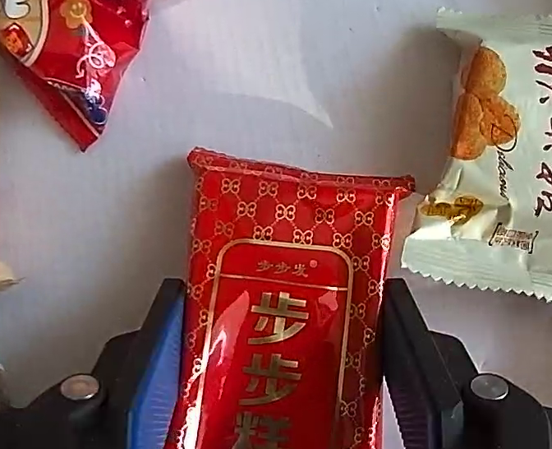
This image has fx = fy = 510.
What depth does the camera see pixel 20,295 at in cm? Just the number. 14.3
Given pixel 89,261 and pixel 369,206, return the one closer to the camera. pixel 369,206
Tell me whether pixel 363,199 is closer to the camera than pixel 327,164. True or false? True
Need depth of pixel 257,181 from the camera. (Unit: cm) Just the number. 12.4
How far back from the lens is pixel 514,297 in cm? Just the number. 12.9
